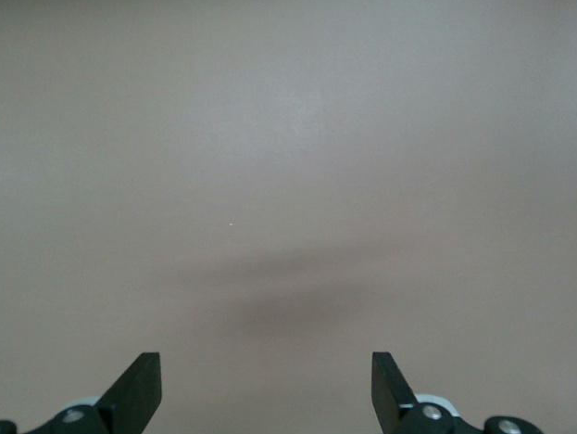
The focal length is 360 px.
distance from camera to point (103, 334) = 60.3 cm
Euclidean point (513, 148)–point (79, 302) = 75.3 cm
spatial distance point (103, 334) to point (18, 93) = 40.4 cm
lens-to-point (68, 235) distance = 57.9 cm
